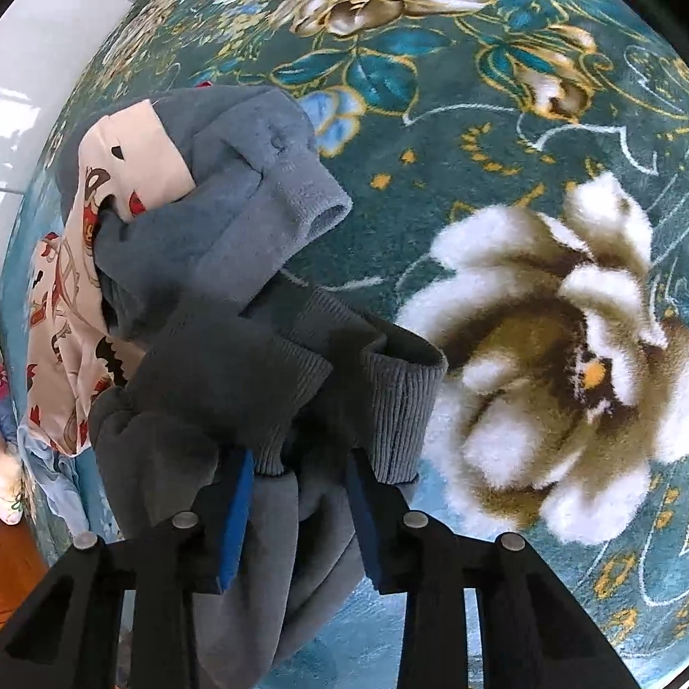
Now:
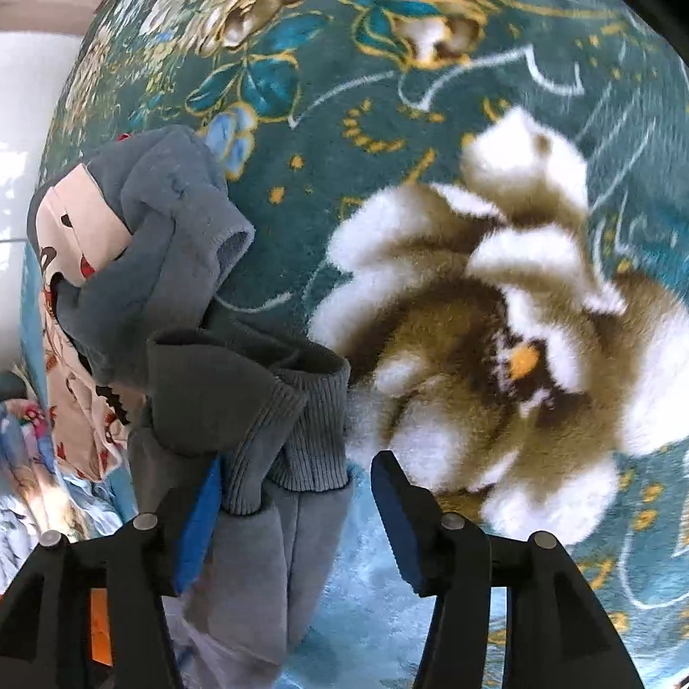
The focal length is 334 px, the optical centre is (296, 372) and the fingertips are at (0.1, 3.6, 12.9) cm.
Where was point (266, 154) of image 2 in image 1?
[373, 141]
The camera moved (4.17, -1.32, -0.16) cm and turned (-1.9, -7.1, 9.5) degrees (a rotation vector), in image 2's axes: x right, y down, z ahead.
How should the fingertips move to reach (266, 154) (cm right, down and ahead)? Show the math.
Same point in image 1: (373, 141)
Lens distortion: too large to triangulate
Depth ~ 14.3 cm
Right of the camera ~ -1.5 cm
Down from the camera ~ -11.1 cm
From the fingertips = (right, down, depth) - fingertips = (-1.5, -11.1, 14.3) - (0.1, 3.6, 12.9) = (-1.6, -14.7, 1.4) cm
Would closing now pinch that exact spot? no
